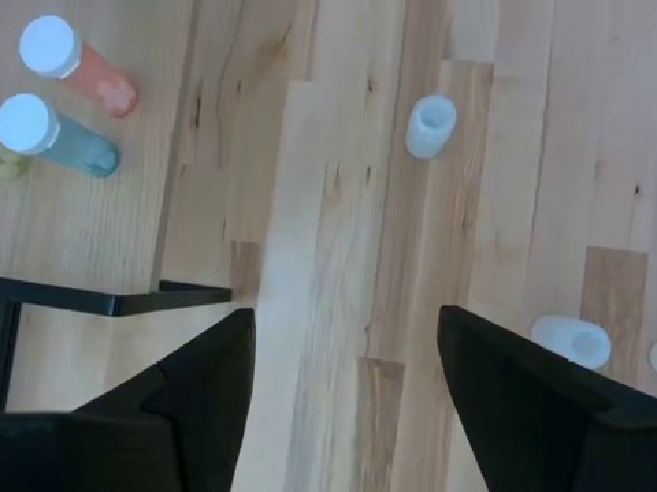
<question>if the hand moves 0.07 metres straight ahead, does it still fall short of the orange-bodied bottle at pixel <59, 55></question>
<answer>Yes.</answer>
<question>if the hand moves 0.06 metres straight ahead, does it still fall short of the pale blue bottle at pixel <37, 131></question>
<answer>Yes.</answer>
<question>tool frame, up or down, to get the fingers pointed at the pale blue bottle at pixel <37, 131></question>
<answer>In the end effector's frame, the vertical direction toward the pale blue bottle at pixel <37, 131> is up.</answer>
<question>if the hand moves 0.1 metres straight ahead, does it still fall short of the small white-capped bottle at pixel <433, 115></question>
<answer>Yes.</answer>
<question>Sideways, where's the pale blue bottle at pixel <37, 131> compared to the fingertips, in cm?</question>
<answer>It comes to 13.0 centimetres left.</answer>
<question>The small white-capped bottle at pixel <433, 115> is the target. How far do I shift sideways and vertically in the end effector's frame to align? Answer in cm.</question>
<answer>Move 8.2 centimetres right and 3.8 centimetres up.</answer>
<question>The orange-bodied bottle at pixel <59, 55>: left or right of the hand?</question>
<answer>That's left.</answer>
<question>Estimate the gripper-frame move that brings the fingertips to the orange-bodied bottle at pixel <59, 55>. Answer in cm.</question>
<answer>You'd move 12.1 centimetres left, 7.1 centimetres up and 11.9 centimetres forward.</answer>
